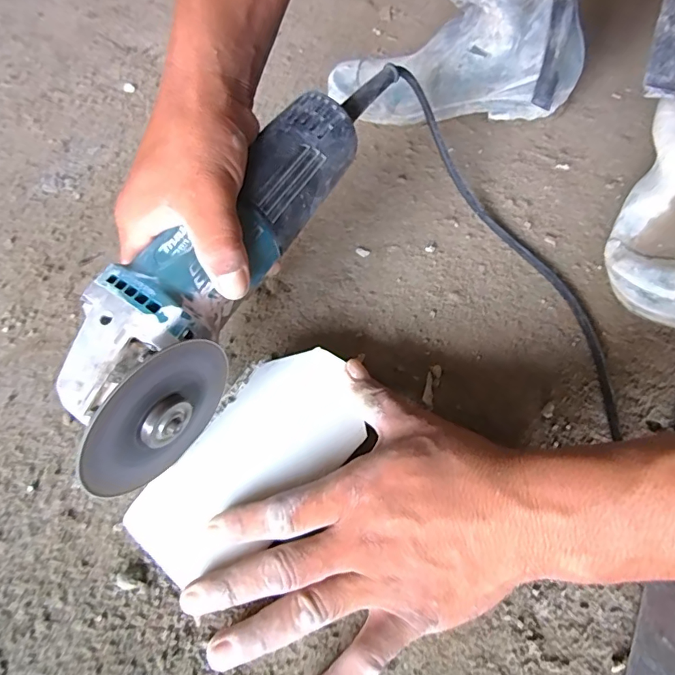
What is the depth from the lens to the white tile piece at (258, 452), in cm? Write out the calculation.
Edges: (344, 362), (157, 566)
Actual size across the view: about 17.2 cm
Size in the image = sqrt((344 - 157)^2 + (566 - 362)^2) = 277 px
Focal length: about 460 px
Depth = focal length * actual size / size in the image = 460 * 17.2 / 277 = 28.6 cm
